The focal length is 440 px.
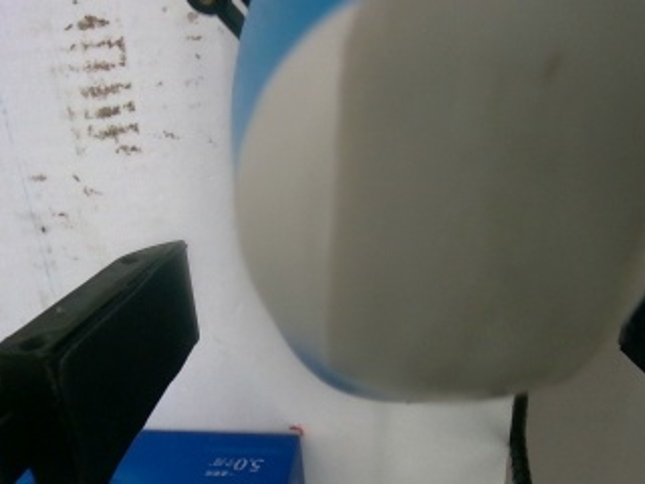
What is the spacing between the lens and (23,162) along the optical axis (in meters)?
0.27

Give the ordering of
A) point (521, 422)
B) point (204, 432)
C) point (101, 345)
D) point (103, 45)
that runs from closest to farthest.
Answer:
point (101, 345)
point (103, 45)
point (521, 422)
point (204, 432)

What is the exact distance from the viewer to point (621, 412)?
3.092 ft

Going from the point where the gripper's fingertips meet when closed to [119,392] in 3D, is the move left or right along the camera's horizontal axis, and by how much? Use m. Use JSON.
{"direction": "left", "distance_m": 0.052}

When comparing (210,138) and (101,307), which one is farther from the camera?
(210,138)

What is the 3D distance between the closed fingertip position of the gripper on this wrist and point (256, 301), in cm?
17.9

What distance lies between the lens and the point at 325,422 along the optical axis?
11.78 inches

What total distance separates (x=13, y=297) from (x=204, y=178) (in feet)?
0.51

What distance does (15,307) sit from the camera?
0.997 ft

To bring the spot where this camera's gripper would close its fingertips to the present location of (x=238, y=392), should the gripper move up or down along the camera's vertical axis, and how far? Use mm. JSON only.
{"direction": "down", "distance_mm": 94}

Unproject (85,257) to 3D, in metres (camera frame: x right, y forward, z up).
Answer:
(-0.146, 0.285, -0.009)

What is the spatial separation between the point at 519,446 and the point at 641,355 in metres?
0.26

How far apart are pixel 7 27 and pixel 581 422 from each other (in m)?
1.18

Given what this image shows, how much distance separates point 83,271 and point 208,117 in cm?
12.9

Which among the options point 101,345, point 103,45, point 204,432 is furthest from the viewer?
point 204,432

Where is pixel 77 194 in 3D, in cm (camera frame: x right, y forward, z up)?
(-14.4, 27.3, 2.8)

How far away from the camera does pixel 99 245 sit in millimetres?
282

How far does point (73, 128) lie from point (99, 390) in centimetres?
23.8

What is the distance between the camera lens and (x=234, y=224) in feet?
0.87

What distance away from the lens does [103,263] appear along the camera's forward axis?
285mm

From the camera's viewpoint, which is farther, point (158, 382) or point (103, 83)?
point (103, 83)

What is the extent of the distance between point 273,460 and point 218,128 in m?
0.21

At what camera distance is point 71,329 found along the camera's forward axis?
64mm

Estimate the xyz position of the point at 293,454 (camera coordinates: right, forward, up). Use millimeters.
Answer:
(-18, 288, -139)

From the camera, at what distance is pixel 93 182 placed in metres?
0.27

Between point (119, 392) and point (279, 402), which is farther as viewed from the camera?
point (279, 402)

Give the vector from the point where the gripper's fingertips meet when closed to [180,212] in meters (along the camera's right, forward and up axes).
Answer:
(-0.104, 0.156, 0.025)
